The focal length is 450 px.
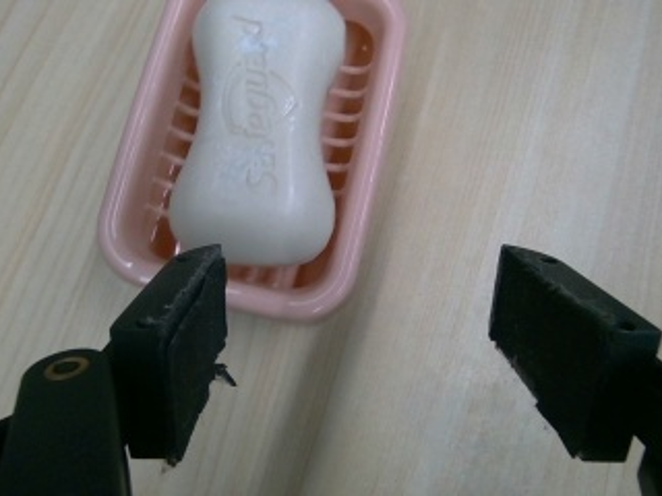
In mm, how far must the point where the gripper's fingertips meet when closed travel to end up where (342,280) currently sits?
25

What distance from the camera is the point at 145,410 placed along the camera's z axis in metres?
0.069

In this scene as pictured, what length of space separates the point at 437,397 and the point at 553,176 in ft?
0.321

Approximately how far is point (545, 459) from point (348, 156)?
13.1 cm

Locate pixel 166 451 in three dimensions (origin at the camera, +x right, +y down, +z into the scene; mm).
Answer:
(-26, 33, 71)

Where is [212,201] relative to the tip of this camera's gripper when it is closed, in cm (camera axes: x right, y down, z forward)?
(-4.1, -2.1, 1.4)

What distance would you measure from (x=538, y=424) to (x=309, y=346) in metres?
0.089

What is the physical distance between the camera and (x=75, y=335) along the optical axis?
0.546 ft

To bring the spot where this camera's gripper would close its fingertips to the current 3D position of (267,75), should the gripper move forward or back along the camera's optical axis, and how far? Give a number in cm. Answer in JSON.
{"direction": "forward", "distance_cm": 1.9}

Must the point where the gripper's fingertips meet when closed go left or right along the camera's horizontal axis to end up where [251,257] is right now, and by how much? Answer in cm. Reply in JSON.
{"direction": "left", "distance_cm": 3.1}

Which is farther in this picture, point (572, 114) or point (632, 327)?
point (572, 114)

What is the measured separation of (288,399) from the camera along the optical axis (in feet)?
0.540

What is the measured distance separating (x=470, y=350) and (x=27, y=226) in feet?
0.583

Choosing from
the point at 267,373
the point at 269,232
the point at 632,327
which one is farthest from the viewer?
the point at 267,373

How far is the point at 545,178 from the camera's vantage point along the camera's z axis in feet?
0.588

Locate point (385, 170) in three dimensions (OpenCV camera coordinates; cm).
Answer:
(2.2, -3.1, 17.9)

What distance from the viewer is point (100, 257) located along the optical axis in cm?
17.1

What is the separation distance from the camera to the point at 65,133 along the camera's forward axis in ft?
0.587

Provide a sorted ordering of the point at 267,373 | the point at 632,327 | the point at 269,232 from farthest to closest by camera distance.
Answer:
the point at 267,373 → the point at 269,232 → the point at 632,327

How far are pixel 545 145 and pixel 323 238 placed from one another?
0.106 metres

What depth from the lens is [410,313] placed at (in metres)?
0.170

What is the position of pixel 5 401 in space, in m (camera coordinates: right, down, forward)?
(-0.121, 0.057, 0.163)

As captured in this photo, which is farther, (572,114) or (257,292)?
(572,114)

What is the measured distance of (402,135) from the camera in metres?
0.181

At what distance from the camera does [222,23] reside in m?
0.136

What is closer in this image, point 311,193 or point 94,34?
point 311,193

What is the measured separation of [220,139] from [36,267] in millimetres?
100
